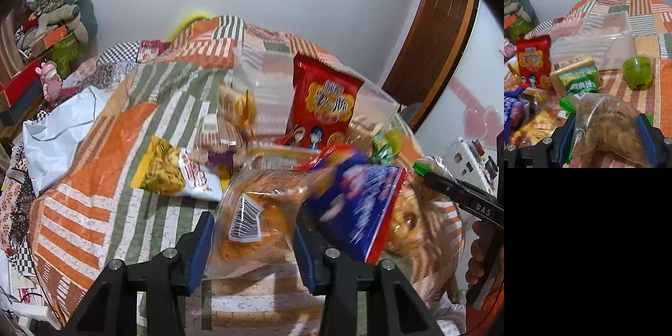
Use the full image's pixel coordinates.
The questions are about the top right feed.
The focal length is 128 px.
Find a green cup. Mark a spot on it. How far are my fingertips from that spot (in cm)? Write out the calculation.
Where the fingertips would meet: at (607, 120), depth ≈ 12.9 cm
Green cup: at (637, 74), depth ≈ 18.9 cm
Forward = object depth − fingertip depth = 18.9 − 12.9 = 6.0 cm
Right of the fingertips ≈ 4.6 cm
Down from the fingertips ≈ -5.4 cm
Straight-line distance = √(forward² + right² + down²) = √(6.0² + 4.6² + (-5.4)²) = 9.3 cm
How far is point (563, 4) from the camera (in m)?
1.353
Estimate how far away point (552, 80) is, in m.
0.181
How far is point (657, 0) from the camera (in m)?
0.561
